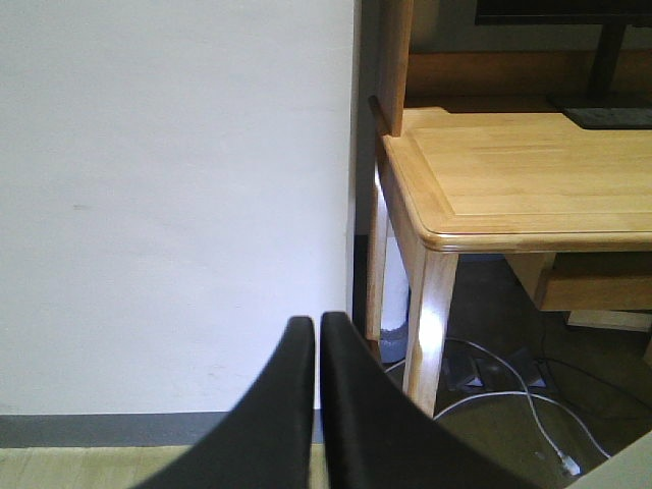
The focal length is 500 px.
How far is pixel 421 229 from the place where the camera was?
555mm

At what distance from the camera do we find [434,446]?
0.222 feet

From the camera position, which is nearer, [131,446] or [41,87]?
[41,87]

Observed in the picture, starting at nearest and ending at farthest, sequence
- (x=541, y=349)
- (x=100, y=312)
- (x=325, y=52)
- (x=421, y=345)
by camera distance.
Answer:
(x=421, y=345)
(x=325, y=52)
(x=100, y=312)
(x=541, y=349)

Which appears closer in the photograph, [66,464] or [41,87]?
[41,87]

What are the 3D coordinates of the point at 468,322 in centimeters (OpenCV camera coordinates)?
(45.4, 28.8, 149.1)

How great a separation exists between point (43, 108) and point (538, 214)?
69.4 centimetres

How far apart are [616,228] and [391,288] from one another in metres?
0.716

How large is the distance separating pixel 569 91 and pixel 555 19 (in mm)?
237

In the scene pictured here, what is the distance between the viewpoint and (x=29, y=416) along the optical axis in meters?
1.058

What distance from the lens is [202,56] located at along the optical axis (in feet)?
2.365

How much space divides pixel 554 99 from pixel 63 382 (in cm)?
108.6

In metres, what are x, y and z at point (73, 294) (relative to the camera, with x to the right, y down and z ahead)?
(-0.432, 0.127, 0.919)

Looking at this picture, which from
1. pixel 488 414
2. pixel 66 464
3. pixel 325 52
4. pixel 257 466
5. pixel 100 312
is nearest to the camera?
pixel 257 466

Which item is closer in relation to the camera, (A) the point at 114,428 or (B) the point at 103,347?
(B) the point at 103,347

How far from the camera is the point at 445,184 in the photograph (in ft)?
2.086

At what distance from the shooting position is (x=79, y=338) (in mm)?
968

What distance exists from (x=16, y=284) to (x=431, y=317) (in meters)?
0.729

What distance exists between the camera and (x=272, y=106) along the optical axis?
0.759 metres

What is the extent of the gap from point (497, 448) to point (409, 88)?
82.0cm

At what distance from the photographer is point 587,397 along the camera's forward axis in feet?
4.135

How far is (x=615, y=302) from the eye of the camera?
0.588 m

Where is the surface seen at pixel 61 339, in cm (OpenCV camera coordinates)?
(-47.8, 21.9, 96.9)
